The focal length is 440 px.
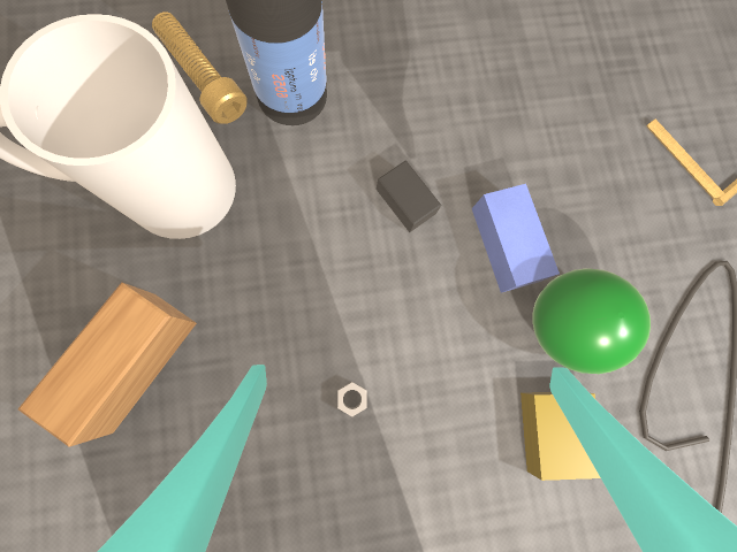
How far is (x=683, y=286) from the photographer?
0.274 meters

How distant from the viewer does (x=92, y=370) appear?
20.3 centimetres

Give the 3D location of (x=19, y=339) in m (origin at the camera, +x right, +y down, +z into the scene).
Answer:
(-0.196, 0.036, 0.244)

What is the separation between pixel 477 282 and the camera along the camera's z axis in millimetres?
266

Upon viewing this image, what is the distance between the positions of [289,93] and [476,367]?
191mm

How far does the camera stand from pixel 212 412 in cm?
24.3

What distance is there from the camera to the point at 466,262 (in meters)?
0.268

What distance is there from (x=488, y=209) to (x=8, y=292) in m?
0.279

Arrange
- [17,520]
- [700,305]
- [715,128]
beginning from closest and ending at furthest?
[17,520] → [700,305] → [715,128]

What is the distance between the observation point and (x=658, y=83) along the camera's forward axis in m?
0.302

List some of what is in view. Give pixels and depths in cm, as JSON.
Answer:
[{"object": "bottle", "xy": [283, 55], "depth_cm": 21.5}, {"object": "ball", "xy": [591, 321], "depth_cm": 21.1}, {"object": "nut", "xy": [356, 408], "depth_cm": 23.9}, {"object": "mug", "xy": [104, 110], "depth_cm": 22.0}, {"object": "block", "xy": [408, 196], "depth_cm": 25.5}]

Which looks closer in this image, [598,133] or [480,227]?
[480,227]

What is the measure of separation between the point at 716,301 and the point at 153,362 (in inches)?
13.21

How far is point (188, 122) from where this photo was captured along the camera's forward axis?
0.186 meters

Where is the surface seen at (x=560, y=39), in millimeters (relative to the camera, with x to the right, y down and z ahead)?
(134, -165, 304)

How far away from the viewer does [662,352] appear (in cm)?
26.2
